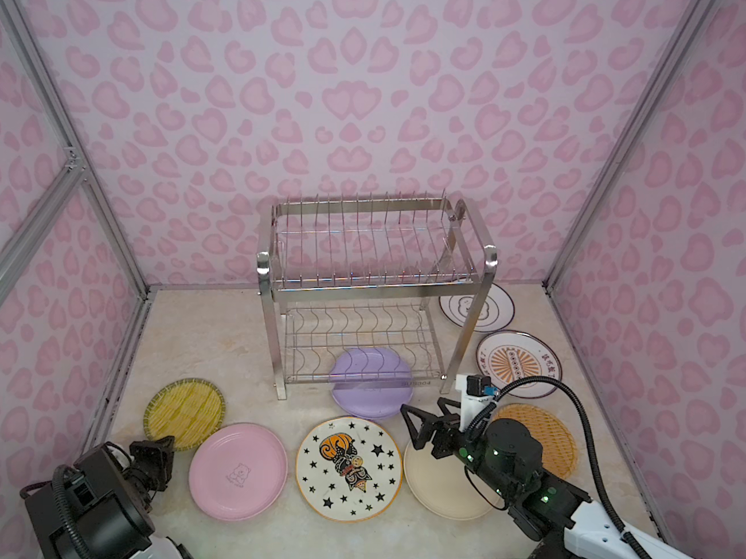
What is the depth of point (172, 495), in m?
0.859
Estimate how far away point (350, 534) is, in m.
0.812
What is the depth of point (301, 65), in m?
0.839
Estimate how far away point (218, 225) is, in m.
1.106
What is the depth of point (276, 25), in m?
0.791
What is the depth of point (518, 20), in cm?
78.4
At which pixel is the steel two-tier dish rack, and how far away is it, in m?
(358, 272), 1.243 m
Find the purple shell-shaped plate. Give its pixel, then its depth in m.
(369, 381), 1.035 m
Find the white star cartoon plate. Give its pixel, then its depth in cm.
(348, 468), 88.6 cm
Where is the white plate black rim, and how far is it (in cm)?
(498, 309), 116.2 cm
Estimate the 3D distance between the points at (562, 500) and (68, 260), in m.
1.026
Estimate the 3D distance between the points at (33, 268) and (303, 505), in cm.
70.0
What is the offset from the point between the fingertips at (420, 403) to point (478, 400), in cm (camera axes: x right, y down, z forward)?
6.6, -2.6, -11.1
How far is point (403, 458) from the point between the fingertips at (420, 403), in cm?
16.1
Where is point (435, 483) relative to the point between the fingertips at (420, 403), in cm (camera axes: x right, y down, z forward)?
4.7, 17.4, 7.6
